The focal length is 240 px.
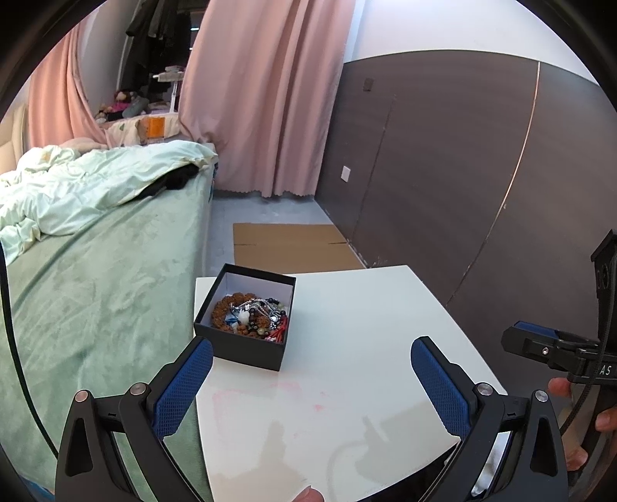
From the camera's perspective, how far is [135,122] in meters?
1.050

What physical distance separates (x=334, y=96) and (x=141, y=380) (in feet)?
5.931

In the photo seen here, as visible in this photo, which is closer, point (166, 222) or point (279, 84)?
point (166, 222)

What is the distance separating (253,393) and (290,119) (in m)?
1.567

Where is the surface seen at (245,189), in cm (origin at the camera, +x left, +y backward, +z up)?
(47.5, -162.4, 57.9)

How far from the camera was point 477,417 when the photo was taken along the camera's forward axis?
0.162ft

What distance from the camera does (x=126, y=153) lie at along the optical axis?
743 mm

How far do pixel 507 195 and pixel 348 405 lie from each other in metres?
0.707

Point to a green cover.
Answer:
(96, 290)

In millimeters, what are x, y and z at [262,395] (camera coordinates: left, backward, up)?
(54, -233, -141)

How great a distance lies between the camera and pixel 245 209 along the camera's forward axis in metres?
1.541

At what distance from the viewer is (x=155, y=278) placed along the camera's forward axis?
13.16 inches

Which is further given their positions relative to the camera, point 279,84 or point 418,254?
point 279,84

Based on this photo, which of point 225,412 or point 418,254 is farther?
point 418,254

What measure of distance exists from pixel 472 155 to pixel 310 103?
1165 mm

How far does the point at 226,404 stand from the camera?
0.700ft

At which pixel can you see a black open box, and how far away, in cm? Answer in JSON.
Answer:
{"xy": [246, 347], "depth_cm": 23.8}

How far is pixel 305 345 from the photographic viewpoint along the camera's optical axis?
0.302 metres

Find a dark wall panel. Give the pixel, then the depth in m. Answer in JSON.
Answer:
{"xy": [462, 173], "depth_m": 0.644}

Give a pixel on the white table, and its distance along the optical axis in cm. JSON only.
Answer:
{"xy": [346, 367], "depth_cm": 28.5}

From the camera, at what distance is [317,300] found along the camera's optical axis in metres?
0.375
